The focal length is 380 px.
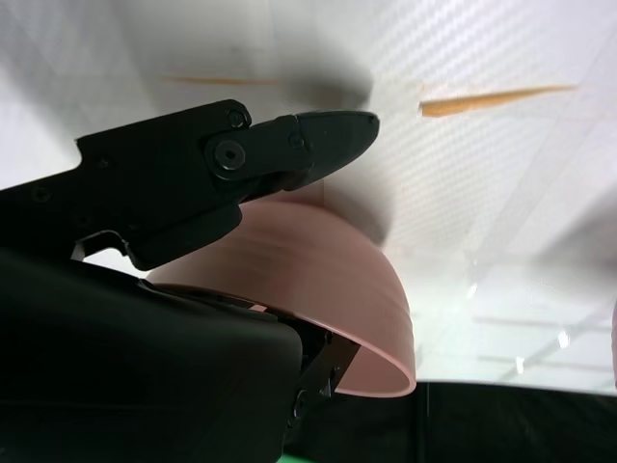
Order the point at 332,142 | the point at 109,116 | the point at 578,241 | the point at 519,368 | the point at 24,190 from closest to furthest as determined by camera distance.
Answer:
1. the point at 24,190
2. the point at 332,142
3. the point at 109,116
4. the point at 578,241
5. the point at 519,368

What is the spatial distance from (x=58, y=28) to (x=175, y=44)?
3.7 centimetres

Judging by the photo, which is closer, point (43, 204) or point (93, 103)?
point (43, 204)

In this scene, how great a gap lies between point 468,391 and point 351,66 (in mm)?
784

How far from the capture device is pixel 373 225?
19.6 centimetres

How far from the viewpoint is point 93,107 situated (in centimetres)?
14.3

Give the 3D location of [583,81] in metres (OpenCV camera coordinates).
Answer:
(0.086, -0.048, 0.118)

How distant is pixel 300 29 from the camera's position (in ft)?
0.365

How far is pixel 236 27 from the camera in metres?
0.112

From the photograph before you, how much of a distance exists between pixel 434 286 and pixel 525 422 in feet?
2.065

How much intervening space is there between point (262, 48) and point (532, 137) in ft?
0.333

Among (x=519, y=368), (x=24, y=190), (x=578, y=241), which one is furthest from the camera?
(x=519, y=368)

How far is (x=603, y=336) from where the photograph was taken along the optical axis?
30.6 centimetres

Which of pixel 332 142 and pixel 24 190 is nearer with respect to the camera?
pixel 24 190

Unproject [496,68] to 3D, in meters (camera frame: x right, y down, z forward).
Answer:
(0.058, -0.052, 0.117)

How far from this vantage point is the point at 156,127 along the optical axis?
0.075 metres

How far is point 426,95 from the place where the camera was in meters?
0.127

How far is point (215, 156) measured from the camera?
0.079 meters

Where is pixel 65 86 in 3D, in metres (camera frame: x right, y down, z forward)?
(-0.089, -0.053, 0.135)

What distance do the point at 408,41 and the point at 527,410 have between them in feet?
2.635

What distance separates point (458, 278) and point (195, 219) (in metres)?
0.201

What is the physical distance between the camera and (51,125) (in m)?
0.153

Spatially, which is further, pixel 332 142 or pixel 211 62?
pixel 211 62
